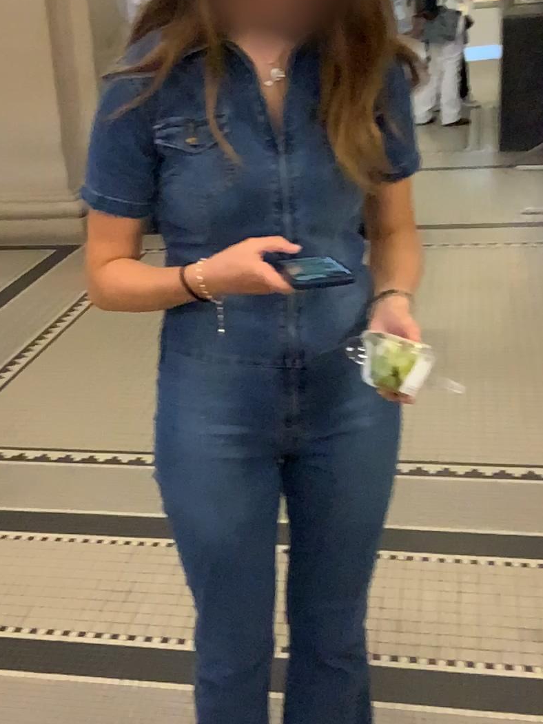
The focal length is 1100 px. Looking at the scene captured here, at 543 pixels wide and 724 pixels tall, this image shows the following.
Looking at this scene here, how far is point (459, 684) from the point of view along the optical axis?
2.34 meters

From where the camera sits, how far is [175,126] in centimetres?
141

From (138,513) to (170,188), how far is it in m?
1.84

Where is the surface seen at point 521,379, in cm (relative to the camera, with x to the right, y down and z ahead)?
(87, 6, 391)

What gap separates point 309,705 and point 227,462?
1.73 feet

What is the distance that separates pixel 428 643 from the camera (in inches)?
97.5

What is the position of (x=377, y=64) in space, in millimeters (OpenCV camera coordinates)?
(132, -374, 1390)

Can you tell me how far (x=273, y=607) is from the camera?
5.82 feet

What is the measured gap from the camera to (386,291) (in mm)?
1550

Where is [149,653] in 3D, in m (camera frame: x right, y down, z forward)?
(-0.27, 0.65, 2.45)

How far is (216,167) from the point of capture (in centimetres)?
140

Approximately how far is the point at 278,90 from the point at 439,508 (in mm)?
1865

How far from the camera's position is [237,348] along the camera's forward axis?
1.47 m

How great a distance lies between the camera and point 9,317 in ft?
15.9

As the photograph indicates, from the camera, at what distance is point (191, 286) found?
1.41 m
